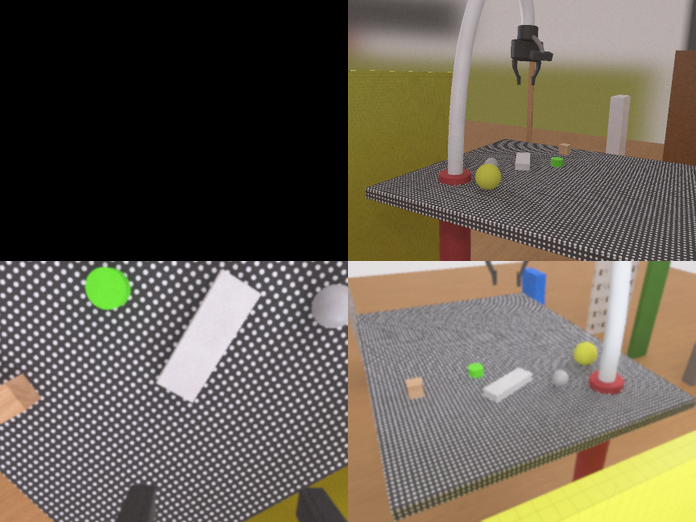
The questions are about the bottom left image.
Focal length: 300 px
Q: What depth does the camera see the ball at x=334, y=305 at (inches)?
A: 10.8in
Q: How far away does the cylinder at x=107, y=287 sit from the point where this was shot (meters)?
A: 0.303m
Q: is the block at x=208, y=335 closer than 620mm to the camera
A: Yes
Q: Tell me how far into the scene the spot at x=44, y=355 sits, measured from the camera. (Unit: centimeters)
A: 35.7cm
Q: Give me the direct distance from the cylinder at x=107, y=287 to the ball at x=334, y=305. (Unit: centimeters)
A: 22.1cm
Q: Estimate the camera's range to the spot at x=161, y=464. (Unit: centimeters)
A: 39.8cm
